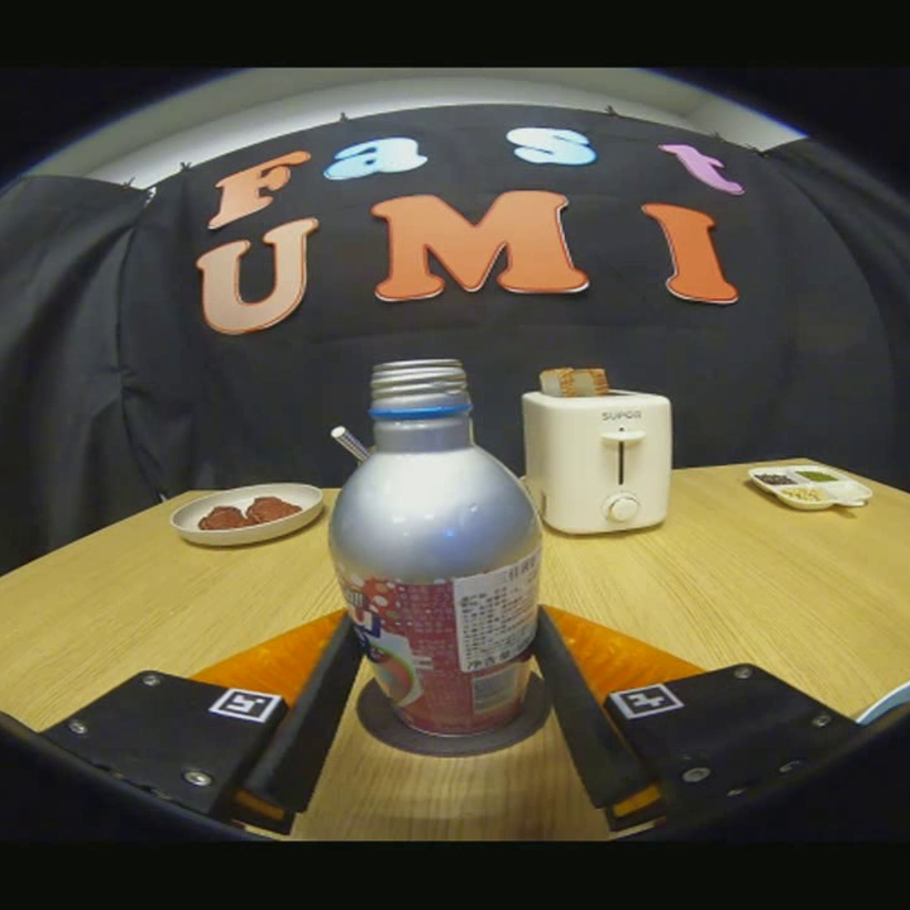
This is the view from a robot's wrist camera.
Input: Pulling the plate at (297, 494) toward the side edge of the photo it's closest to: right or left?
Output: left
Input: If you kept only the pixel columns with index below width / 2, would the white toaster still be visible?
Output: no
Input: Is the claim 'the silver bottle at (431, 526) is nearer the camera than the white toaster' false?
Output: no
Input: To make the white toaster bump the silver bottle at (431, 526) by a sideways shove, should the shove go leftward or rightward, as the camera sees it?
Output: leftward
Input: If the white toaster and the silver bottle at (431, 526) were lined up directly in front of the lens without changing how far each is from it, which would stay fully visible, the silver bottle at (431, 526) or the white toaster?
Output: the silver bottle
